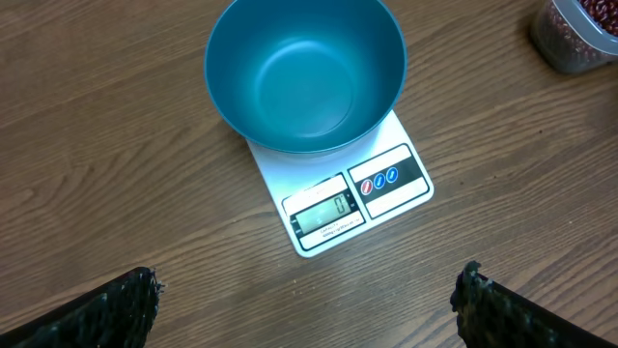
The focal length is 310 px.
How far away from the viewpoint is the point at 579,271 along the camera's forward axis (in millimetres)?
307

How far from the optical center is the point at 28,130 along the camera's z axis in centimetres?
36.3

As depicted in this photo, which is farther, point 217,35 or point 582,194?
point 582,194

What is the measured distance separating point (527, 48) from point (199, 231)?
42.9 cm

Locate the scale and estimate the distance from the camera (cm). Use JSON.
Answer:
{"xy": [396, 197], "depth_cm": 31.4}

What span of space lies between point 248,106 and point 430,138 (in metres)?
0.197

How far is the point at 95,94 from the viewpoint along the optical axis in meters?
0.371

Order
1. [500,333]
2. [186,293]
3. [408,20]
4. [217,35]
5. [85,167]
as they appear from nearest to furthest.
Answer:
[500,333] → [217,35] → [186,293] → [85,167] → [408,20]

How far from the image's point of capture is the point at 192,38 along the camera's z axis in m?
0.386

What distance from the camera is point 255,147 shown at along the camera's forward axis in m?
0.323

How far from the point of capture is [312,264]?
1.037 ft

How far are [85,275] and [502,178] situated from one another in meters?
0.447

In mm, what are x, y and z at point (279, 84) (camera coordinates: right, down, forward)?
(-31, -92, 320)

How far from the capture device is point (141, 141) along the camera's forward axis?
1.162 feet

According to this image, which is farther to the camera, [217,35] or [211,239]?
[211,239]

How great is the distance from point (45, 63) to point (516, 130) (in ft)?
1.847

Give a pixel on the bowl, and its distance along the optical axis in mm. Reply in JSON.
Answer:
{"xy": [241, 58], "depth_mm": 299}

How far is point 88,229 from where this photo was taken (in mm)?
332

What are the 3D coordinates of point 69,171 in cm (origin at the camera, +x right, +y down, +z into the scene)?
(-27.0, -0.3, 34.8)
